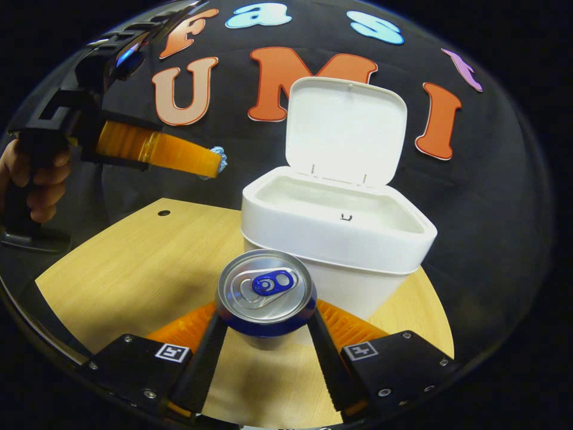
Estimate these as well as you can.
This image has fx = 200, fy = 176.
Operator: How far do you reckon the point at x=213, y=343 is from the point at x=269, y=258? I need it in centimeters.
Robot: around 7.2 centimeters
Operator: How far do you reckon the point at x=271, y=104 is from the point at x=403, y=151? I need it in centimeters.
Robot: around 42.4 centimeters
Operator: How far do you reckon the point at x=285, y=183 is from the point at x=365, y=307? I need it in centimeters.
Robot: around 25.0 centimeters
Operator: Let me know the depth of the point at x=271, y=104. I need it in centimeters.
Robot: around 45.8 centimeters
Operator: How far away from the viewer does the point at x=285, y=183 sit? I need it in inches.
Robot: around 12.6 inches
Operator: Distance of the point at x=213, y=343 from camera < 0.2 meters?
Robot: yes
